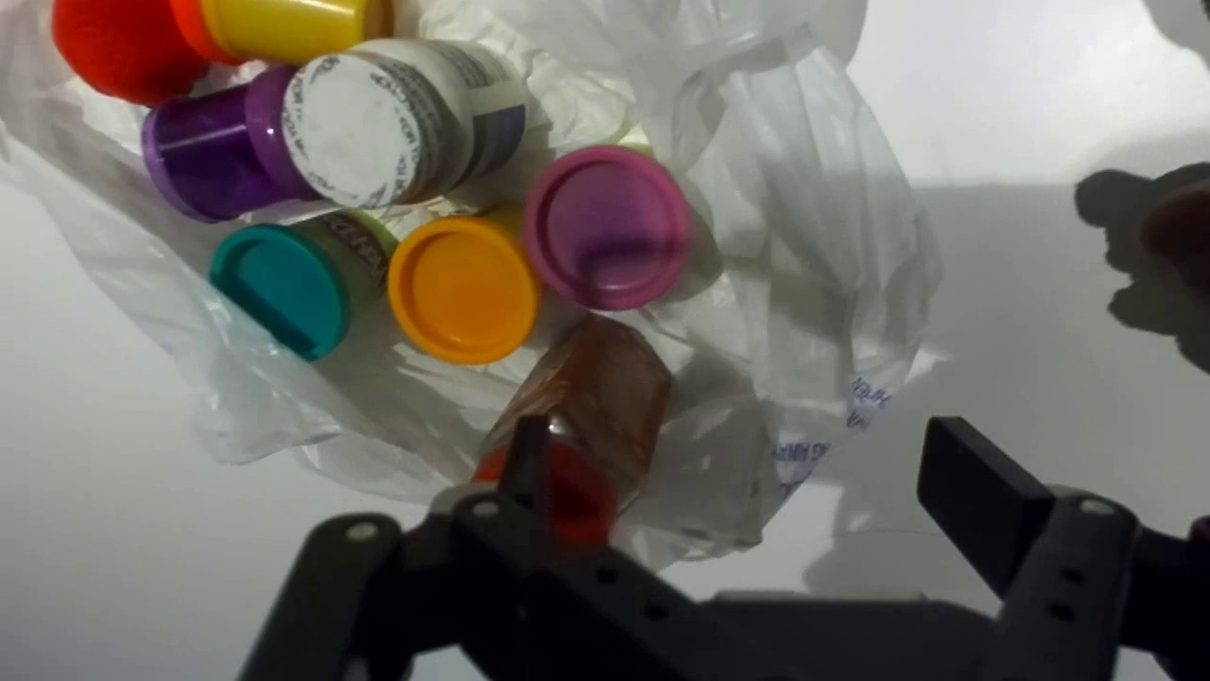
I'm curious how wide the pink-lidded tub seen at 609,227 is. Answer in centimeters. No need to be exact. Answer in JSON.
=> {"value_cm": 5}
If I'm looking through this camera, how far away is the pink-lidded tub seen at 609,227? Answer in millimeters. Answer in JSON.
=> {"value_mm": 212}
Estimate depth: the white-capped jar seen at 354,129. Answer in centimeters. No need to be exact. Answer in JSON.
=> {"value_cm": 18}
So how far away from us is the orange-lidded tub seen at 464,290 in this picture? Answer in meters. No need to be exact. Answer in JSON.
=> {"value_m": 0.23}
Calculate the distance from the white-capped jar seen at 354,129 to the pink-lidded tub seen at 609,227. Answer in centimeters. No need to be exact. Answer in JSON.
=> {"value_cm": 8}
